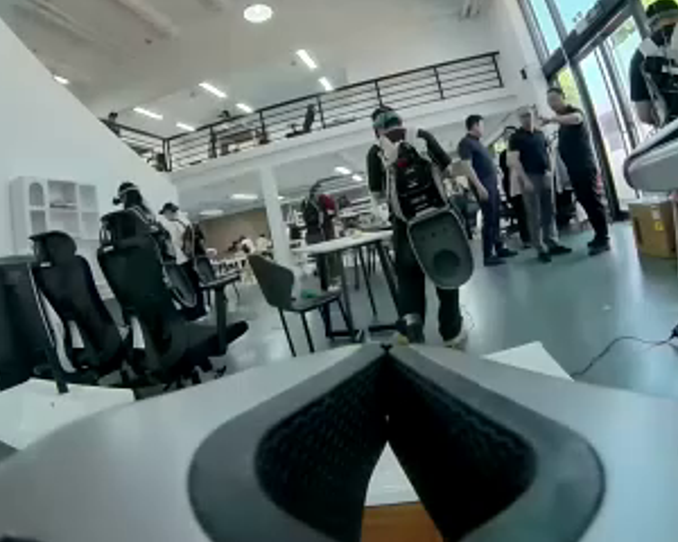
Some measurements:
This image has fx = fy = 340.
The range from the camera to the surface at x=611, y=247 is 284 cm.
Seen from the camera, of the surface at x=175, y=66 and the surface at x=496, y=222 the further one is the surface at x=175, y=66.
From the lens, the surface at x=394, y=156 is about 192 cm away.
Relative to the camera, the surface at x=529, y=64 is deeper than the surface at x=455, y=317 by 222 cm.
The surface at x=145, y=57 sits 639 cm from the camera.
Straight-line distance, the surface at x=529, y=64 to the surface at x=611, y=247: 364 cm.
